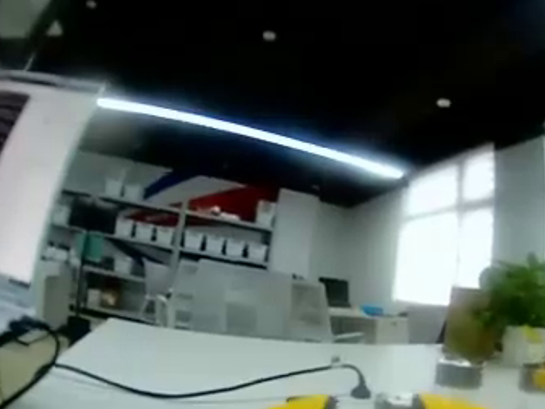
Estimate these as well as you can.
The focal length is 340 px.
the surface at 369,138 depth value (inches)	157.8
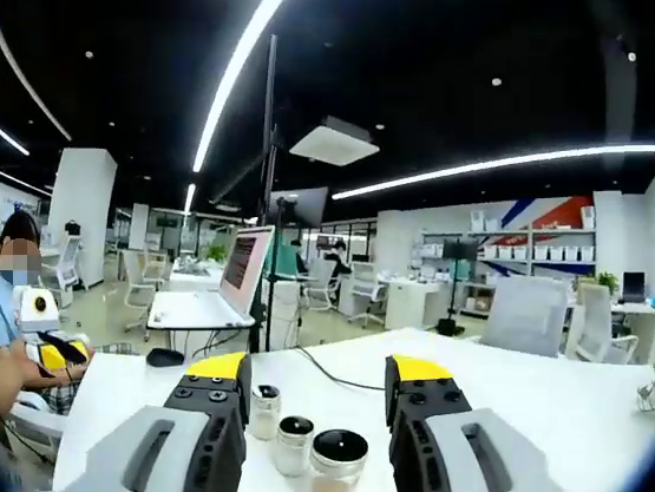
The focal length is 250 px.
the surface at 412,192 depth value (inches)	199.8
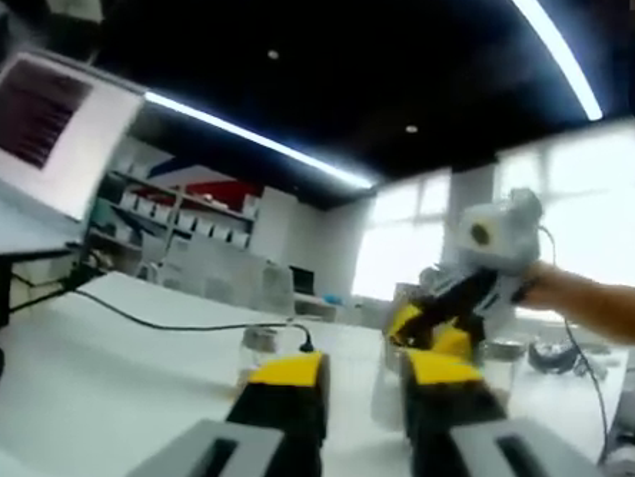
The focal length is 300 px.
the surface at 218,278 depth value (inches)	60.5
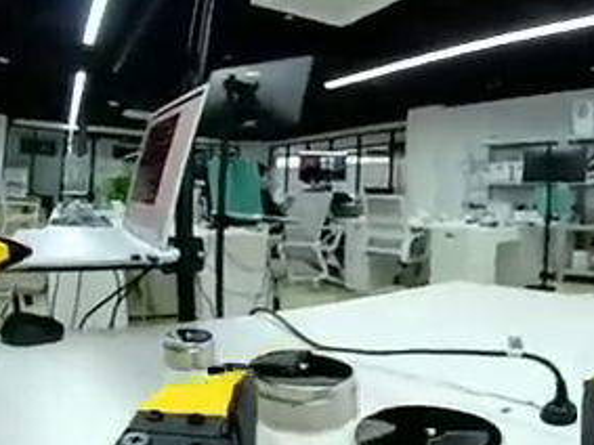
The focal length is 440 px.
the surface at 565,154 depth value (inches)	128.0
